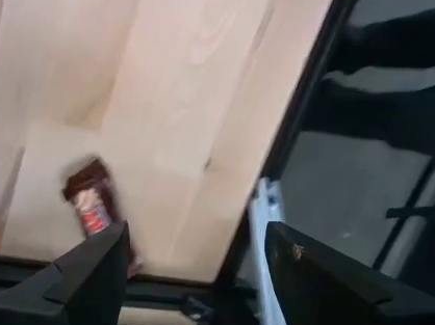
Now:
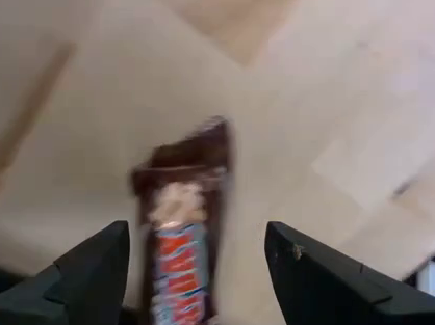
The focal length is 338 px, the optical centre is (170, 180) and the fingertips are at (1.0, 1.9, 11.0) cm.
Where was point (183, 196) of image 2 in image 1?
[88, 195]
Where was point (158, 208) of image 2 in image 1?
[78, 203]
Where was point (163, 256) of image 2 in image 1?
[87, 225]
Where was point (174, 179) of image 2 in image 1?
[81, 189]
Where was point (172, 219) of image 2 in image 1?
[85, 205]
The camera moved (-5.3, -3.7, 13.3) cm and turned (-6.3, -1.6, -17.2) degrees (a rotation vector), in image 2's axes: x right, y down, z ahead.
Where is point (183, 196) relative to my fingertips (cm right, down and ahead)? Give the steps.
Same point in image 1: (88, 195)
Lens distortion: small
Without the rotation = (88, 195) rotated by (6.3, 1.6, 17.2) degrees = (102, 135)
Disparity in x = 102 − 183 = -81 px
Pixels from centre = 102 − 170 = -68 px
Depth = (focal length × move right − pixels from centre × move ahead) ÷ disparity = (338 × (-5.3) − (-68) × 13.3) ÷ (-81) = (-1791.4 − (-904.4)) ÷ (-81) = -887 ÷ (-81) = 11.0 cm
Right of the camera = (x − centre x) × depth ÷ focal length = (183 − 170) × 11.0 ÷ 338 = 0.4 cm
Down from the camera = (y − centre y) × depth ÷ focal length = (196 − 180) × 11.0 ÷ 338 = 0.5 cm
Offset = (right, down, depth) − fingertips = (0.4, 0.5, 11.0) − (1.0, 1.9, 11.0) = (-0.6, -1.4, 0.0) cm
Between the fingers? maybe
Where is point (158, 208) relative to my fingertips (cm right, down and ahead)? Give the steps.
Same point in image 1: (78, 203)
Lens distortion: small
Without the rotation = (78, 203) rotated by (6.3, 1.6, 17.2) degrees = (91, 140)
Disparity in y = 140 − 208 = -68 px
Pixels from centre = 140 − 180 = -40 px
Depth = (focal length × move down − pixels from centre × move ahead) ÷ disparity = (338 × (-3.7) − (-40) × 13.3) ÷ (-68) = (-1250.6 − (-532)) ÷ (-68) = -718.6 ÷ (-68) = 10.6 cm
Right of the camera = (x − centre x) × depth ÷ focal length = (158 − 170) × 10.6 ÷ 338 = -0.4 cm
Down from the camera = (y − centre y) × depth ÷ focal length = (208 − 180) × 10.6 ÷ 338 = 0.9 cm
Offset = (right, down, depth) − fingertips = (-0.4, 0.9, 10.6) − (1.0, 1.9, 11.0) = (-1.4, -1.0, -0.4) cm
Between the fingers? maybe
